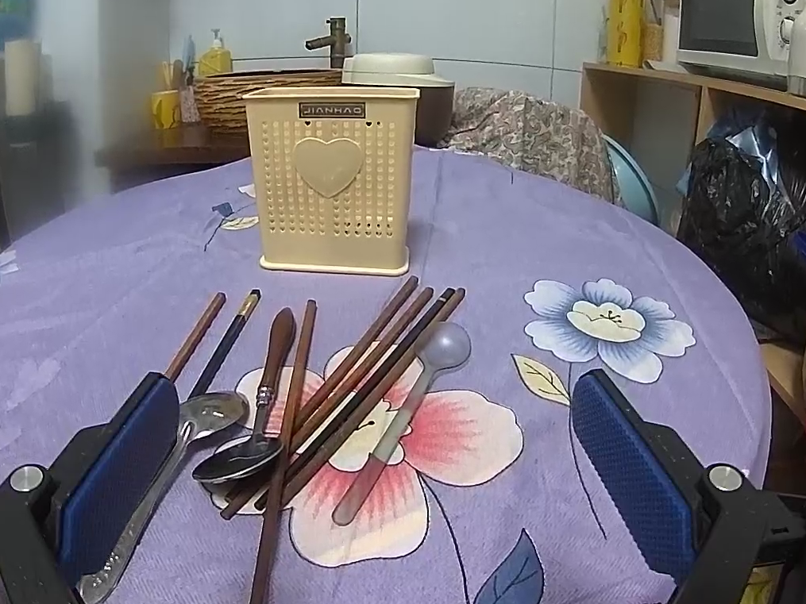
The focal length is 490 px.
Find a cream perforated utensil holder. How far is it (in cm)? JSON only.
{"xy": [331, 151], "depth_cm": 38.4}
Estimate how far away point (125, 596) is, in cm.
13.9
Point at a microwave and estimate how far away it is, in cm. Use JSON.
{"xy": [741, 5], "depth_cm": 67.9}
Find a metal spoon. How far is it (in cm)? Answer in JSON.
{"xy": [445, 348], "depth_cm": 30.5}
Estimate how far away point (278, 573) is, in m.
0.163
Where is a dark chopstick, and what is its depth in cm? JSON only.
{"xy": [269, 535], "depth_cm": 18.0}
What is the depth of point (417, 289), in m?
0.398
